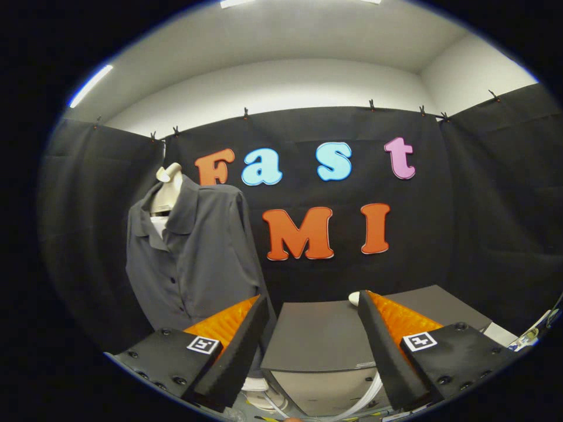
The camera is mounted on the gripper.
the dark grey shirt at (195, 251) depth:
402mm
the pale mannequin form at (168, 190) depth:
452mm
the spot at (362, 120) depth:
965mm
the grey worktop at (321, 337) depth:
371mm
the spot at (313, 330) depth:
408mm
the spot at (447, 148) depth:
858mm
